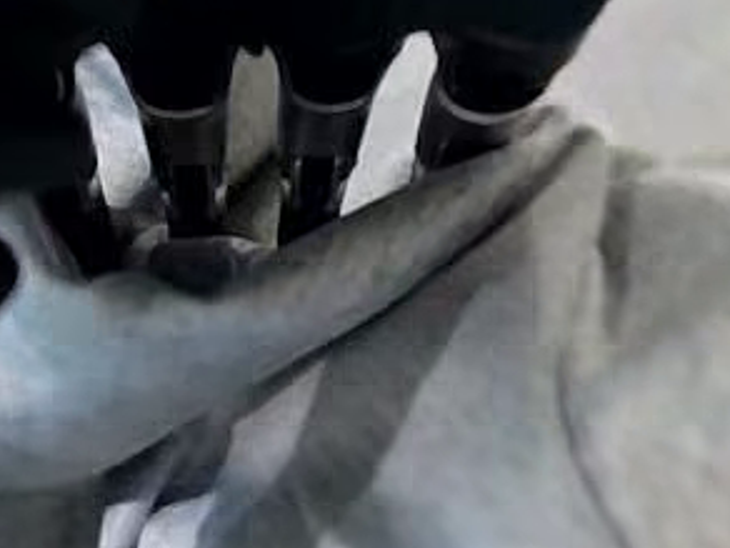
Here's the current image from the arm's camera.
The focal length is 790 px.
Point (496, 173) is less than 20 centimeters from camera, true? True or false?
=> True.
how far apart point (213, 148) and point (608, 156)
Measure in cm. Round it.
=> 7 centimeters.
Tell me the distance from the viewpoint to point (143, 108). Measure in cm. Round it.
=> 11 centimeters.
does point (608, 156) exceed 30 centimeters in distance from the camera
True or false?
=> False.
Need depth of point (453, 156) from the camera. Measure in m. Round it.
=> 0.12 meters.
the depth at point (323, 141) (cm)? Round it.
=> 12 centimeters.
